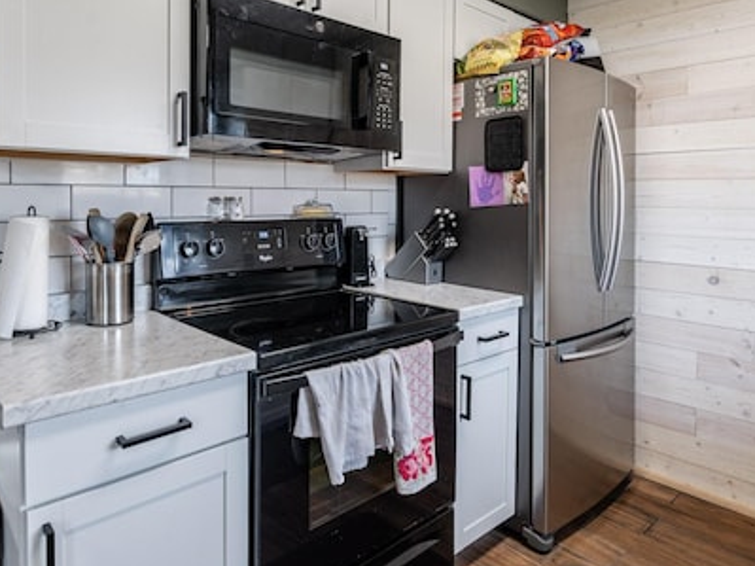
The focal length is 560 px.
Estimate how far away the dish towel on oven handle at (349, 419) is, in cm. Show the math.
Edges: (342, 362), (341, 484)
Real span ≈ 30.0 cm
Span in pixels = sqrt((342 - 341)^2 + (484 - 362)^2) = 122 px
Depth = focal length * real span / span in pixels = 560 * 30.0 / 122 = 137.7 cm
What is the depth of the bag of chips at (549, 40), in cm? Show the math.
Edges: (518, 43), (590, 32)
Real span ≈ 29.8 cm
Span in pixels = sqrt((590 - 518)^2 + (43 - 32)^2) = 73 px
Depth = focal length * real span / span in pixels = 560 * 29.8 / 73 = 228.6 cm
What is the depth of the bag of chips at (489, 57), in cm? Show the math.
Edges: (456, 65), (521, 48)
Real span ≈ 26.4 cm
Span in pixels = sqrt((521 - 456)^2 + (65 - 48)^2) = 67 px
Depth = focal length * real span / span in pixels = 560 * 26.4 / 67 = 220.7 cm
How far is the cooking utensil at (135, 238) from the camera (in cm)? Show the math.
Edges: (143, 213), (127, 263)
Real span ≈ 14.3 cm
Span in pixels = sqrt((143 - 127)^2 + (263 - 213)^2) = 52 px
Depth = focal length * real span / span in pixels = 560 * 14.3 / 52 = 154.0 cm
